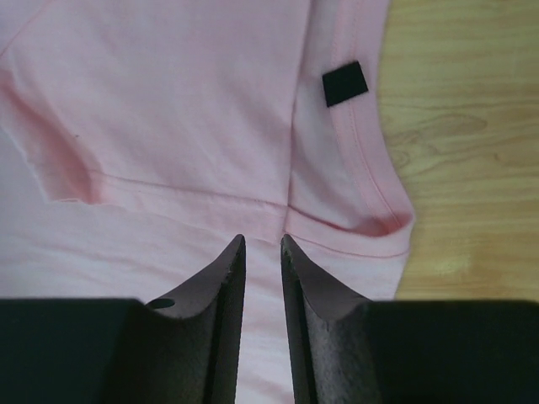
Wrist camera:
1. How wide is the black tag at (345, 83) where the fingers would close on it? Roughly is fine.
approx. 20 millimeters
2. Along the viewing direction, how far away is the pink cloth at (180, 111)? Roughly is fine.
approx. 183 millimeters
